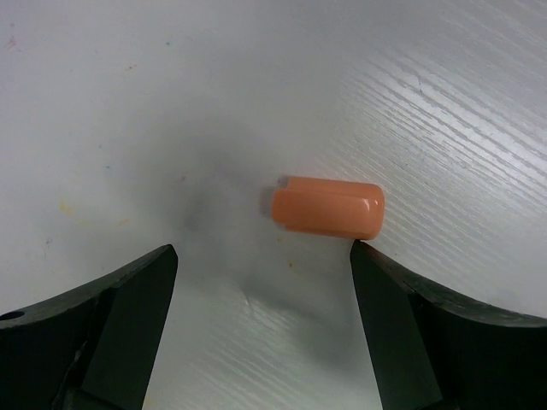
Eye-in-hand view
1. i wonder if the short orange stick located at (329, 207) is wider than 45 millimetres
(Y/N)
N.
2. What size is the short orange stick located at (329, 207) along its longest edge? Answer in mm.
About 52 millimetres.
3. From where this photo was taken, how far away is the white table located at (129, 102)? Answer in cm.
About 15.0 centimetres.
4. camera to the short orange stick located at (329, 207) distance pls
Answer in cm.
About 13.1 centimetres.
